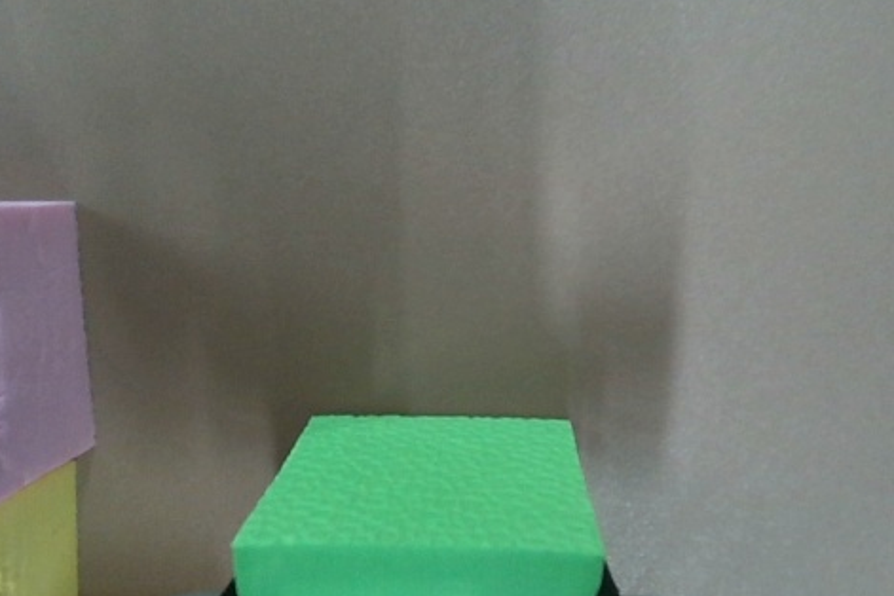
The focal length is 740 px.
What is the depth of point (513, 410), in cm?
17.2
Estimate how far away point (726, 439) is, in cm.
17.0
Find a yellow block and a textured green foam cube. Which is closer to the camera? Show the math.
Yellow block: pixel (2, 574), depth ≈ 15.6 cm
Textured green foam cube: pixel (420, 555), depth ≈ 11.4 cm
Comparison: 11.4 < 15.6
Answer: textured green foam cube
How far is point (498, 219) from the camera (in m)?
0.17
